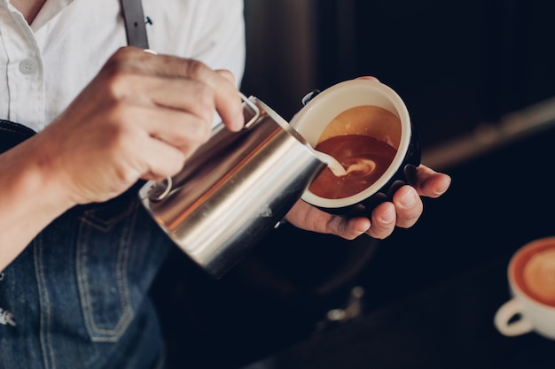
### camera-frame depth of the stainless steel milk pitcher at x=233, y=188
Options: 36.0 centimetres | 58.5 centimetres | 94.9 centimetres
58.5 centimetres

